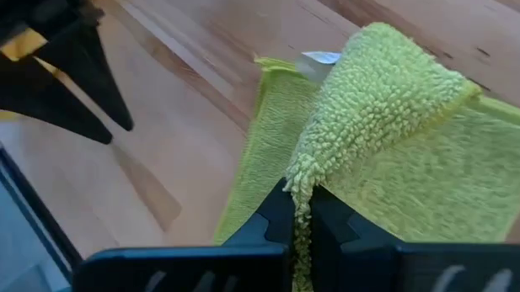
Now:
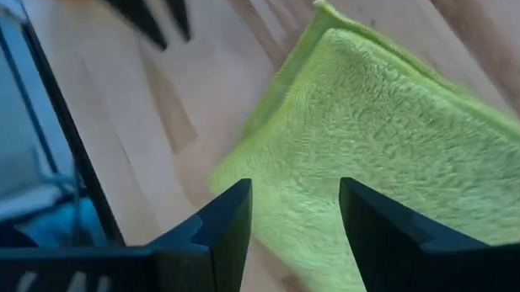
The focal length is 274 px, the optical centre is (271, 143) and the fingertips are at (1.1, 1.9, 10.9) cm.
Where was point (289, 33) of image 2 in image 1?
[235, 85]
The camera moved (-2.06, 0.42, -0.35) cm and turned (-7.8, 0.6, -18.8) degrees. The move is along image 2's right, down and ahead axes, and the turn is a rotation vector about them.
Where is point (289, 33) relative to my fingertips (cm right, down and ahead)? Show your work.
Match in image 1: (235, 85)
Lens distortion: small
With the camera's turn undone = (235, 85) rotated by (7.8, -0.6, 18.8) degrees = (258, 36)
Parallax in x = 258 - 289 = -31 px
Pixels from centre = 258 - 271 = -13 px
Depth = (focal length * move right - pixels from centre * move ahead) / parallax = (274 * (-2.06) - (-13) * (-0.35)) / (-31) = (-564.44 - 4.55) / (-31) = -568.99 / (-31) = 18.4 cm
Right of the camera = (x - centre x) * depth / focal length = (289 - 271) * 18.4 / 274 = 1.2 cm
Down from the camera = (y - centre y) * depth / focal length = (33 - 143) * 18.4 / 274 = -7.4 cm
Offset = (right, down, depth) - fingertips = (1.2, -7.4, 18.4) - (1.1, 1.9, 10.9) = (0.1, -9.3, 7.5) cm
Is that point where the fingertips would close? no
